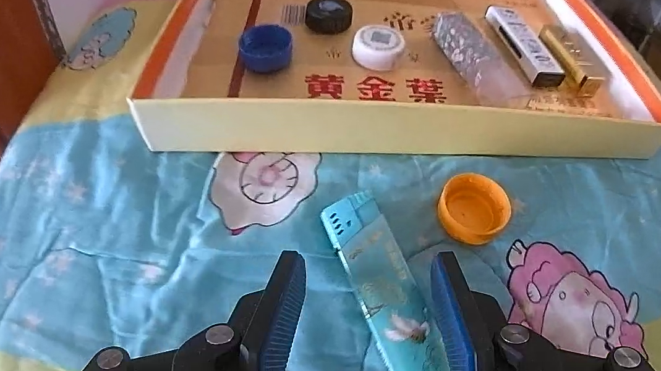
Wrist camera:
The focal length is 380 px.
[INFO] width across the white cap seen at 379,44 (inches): 1.1
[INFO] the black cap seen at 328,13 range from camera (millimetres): 219
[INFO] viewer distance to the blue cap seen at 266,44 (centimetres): 19.8
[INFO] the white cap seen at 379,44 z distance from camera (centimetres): 20.5
